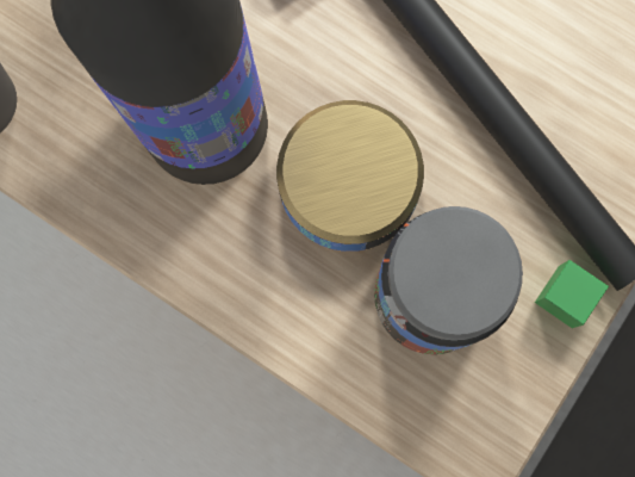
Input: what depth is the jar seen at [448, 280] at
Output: It's roughly 428 mm from the lens.
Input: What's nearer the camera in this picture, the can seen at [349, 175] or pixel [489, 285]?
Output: Pixel [489, 285] is closer to the camera.
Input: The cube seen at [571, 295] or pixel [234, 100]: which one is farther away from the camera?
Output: That would be the cube seen at [571, 295].
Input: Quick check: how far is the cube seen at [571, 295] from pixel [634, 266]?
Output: Close to 41 mm.
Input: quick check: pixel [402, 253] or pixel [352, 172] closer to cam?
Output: Looks like pixel [402, 253].
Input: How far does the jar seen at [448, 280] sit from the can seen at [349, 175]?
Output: Close to 113 mm.
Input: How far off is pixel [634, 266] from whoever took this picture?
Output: Approximately 513 mm.
